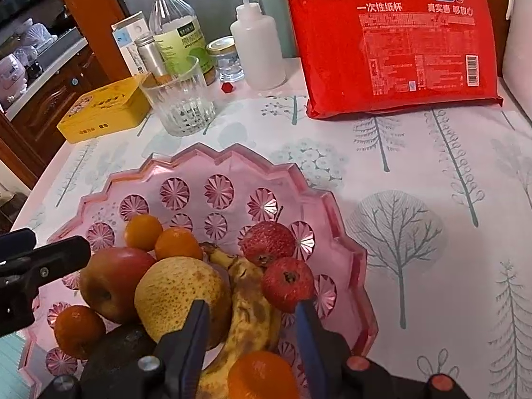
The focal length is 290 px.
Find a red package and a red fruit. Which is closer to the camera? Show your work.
Red package: pixel (381, 46), depth ≈ 24.2 cm
Red fruit: pixel (288, 279), depth ≈ 16.9 cm
Compare the depths: 16.9 < 24.2
Answer: red fruit
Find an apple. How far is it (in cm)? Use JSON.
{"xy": [111, 274], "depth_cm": 19.3}
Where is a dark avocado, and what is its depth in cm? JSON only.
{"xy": [125, 343], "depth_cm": 17.7}
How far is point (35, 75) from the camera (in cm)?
93.6
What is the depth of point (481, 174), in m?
0.239
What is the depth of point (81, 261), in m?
0.144
